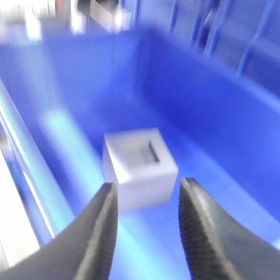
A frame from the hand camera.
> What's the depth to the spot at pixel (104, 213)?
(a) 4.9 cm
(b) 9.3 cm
(b)
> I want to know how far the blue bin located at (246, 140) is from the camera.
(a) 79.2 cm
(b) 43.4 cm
(b)
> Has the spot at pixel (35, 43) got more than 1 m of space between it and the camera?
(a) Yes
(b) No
(b)
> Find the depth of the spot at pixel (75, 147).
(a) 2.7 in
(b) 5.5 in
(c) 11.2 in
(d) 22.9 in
(d)
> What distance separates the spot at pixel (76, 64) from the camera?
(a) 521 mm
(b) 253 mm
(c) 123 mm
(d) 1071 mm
(a)
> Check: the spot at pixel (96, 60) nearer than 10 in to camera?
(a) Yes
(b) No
(b)
